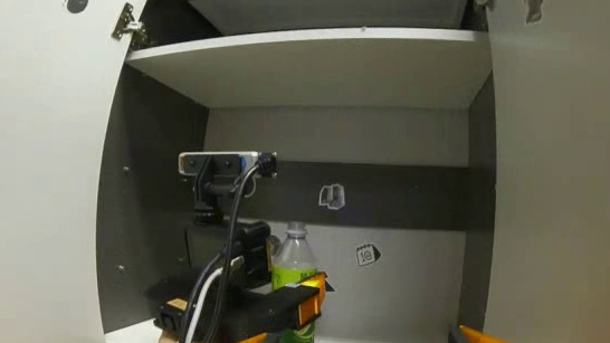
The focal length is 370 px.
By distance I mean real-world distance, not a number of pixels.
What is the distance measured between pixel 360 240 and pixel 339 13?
45.6cm

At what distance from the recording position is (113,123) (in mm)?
447

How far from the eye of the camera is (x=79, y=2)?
325 mm

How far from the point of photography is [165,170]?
0.587 m

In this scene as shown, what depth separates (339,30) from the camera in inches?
14.35

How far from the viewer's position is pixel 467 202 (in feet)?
1.763

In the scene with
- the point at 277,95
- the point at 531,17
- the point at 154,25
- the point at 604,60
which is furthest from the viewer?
the point at 277,95

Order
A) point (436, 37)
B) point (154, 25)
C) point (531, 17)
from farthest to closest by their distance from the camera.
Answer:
point (154, 25) > point (436, 37) > point (531, 17)

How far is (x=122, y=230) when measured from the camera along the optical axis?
47.4 cm

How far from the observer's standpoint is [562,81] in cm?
15.9

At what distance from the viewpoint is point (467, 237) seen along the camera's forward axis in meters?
0.521

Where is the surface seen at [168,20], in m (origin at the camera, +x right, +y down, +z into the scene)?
(-0.235, -0.279, 0.512)

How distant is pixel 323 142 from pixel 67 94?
1.419 feet

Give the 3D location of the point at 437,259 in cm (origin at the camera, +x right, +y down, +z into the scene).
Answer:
(22.0, 17.0, 55.3)

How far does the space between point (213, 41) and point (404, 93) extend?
0.958 ft

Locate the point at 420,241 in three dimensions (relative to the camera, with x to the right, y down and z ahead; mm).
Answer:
(192, 135, 565)

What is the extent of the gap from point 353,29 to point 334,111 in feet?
0.918

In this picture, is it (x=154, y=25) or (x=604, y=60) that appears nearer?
(x=604, y=60)

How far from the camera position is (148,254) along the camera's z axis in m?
0.534

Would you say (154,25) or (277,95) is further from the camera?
(277,95)

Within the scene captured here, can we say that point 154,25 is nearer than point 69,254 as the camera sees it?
No

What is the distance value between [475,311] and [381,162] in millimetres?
317

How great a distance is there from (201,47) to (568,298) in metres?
0.465
